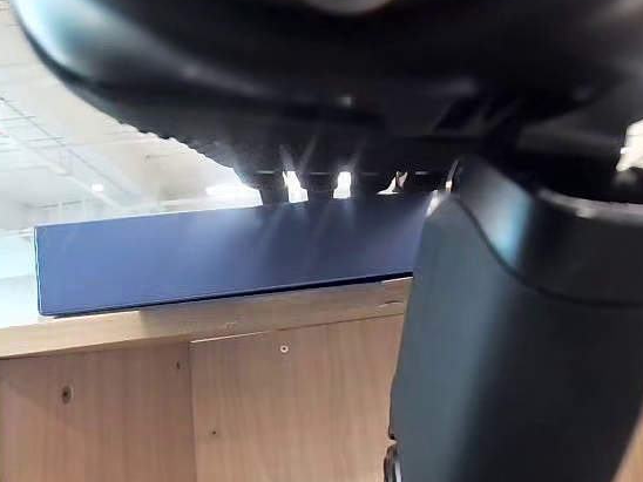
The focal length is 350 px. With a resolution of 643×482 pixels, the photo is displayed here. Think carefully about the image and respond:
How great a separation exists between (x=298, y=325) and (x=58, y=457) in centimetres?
18.5

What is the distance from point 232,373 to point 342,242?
356 mm

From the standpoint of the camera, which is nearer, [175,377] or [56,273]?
[56,273]

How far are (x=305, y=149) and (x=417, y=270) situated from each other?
0.103ft

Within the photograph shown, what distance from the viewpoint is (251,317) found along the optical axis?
0.517 ft

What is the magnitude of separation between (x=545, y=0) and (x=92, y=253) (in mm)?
148

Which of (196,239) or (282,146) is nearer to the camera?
(282,146)

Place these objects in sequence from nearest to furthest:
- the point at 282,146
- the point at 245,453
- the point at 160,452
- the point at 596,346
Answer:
the point at 596,346
the point at 282,146
the point at 160,452
the point at 245,453

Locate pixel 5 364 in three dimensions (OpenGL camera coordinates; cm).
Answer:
(-16.9, -6.6, -19.6)

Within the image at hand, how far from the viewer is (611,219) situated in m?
0.040

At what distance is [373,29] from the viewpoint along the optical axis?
0.042m

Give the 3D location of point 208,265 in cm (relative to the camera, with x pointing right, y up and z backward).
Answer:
(-4.1, -0.9, -13.1)

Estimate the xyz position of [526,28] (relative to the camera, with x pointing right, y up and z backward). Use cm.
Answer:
(2.3, 2.4, -3.9)

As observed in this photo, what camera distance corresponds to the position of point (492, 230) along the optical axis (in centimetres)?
4.7

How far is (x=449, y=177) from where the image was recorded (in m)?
0.068

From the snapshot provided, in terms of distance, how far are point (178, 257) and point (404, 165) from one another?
0.095m

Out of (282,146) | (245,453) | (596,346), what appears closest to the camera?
(596,346)

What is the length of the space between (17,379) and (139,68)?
0.234 metres

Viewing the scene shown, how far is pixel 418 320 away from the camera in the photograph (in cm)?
6.4

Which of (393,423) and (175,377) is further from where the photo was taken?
(175,377)

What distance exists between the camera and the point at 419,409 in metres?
0.061

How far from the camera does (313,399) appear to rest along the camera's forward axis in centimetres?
42.3

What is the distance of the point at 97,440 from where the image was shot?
0.251 m
